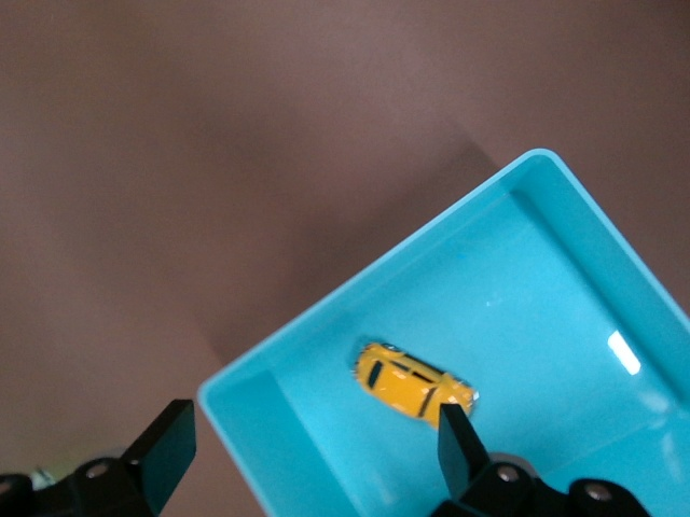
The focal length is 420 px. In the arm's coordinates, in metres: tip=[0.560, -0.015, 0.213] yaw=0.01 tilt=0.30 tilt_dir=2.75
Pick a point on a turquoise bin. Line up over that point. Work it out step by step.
Turquoise bin: pixel (521, 293)
Spot straight below the gripper: (396, 330)
Offset right in the image ≈ 0.098 m
Offset up in the image ≈ 0.031 m
Image right, in the arm's axes = (cos(yaw), sin(yaw)) = (cos(0.01), sin(0.01)) = (1.000, 0.010)
Image up, in the arm's axes = (-sin(yaw), cos(yaw)) = (-0.010, 1.000)
Move = offset right × image right + offset up × image up = 0.098 × (1.000, 0.010) + 0.031 × (-0.010, 1.000) = (0.098, 0.032) m
Target = tip + move = (0.560, -0.015) + (0.098, 0.032) = (0.658, 0.017) m
Distance to move = √(0.098² + 0.032²) = 0.103 m
Lined up before the move (within 0.02 m)? 0.103 ≥ 0.02, so no
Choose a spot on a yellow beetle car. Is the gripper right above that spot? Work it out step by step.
Yellow beetle car: pixel (405, 382)
Spot straight below the gripper: (396, 330)
Offset right in the image ≈ 0.010 m
Offset up in the image ≈ -0.038 m
Image right, in the arm's axes = (cos(yaw), sin(yaw)) = (cos(0.01), sin(0.01)) = (1.000, 0.010)
Image up, in the arm's axes = (-sin(yaw), cos(yaw)) = (-0.010, 1.000)
Move = offset right × image right + offset up × image up = 0.010 × (1.000, 0.010) + (-0.038) × (-0.010, 1.000) = (0.010, -0.038) m
Target = tip + move = (0.560, -0.015) + (0.010, -0.038) = (0.570, -0.053) m
Distance to move = √(0.010² + (-0.038)²) = 0.039 m
Lined up (within 0.02 m)? 0.039 ≥ 0.02, so no
